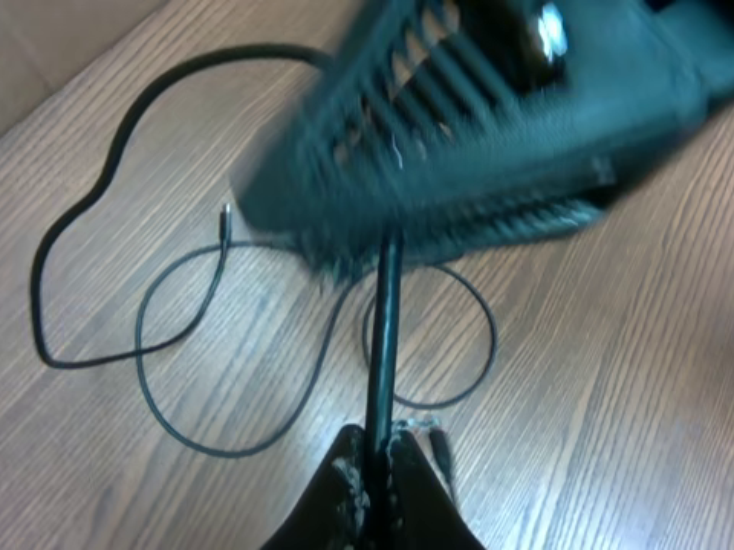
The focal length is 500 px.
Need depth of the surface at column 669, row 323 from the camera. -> About 48.1 cm.
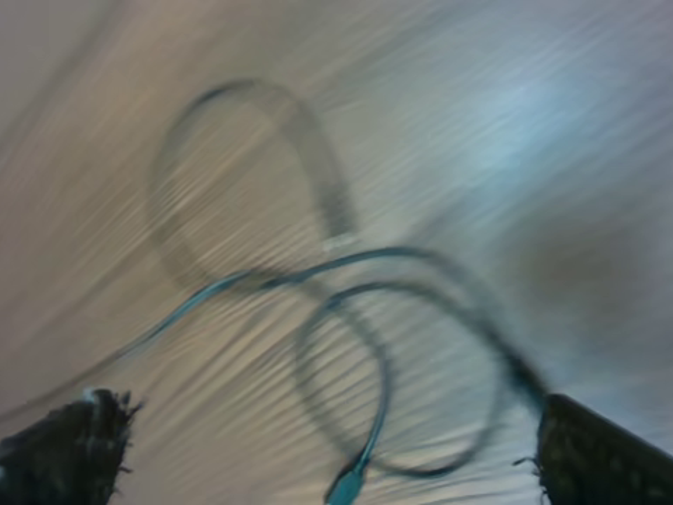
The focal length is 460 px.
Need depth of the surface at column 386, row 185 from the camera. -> About 26.7 cm.
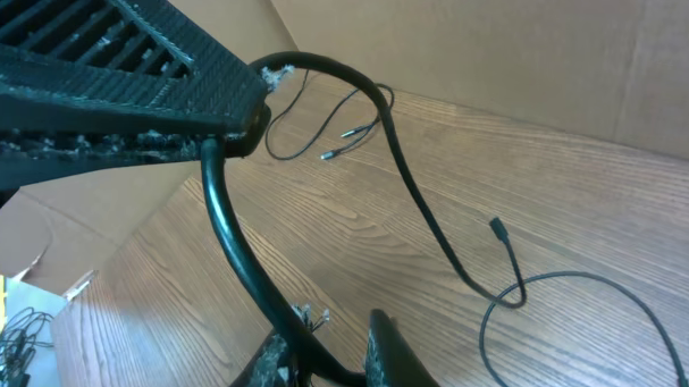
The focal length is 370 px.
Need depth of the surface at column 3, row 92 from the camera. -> About 6.3 cm.
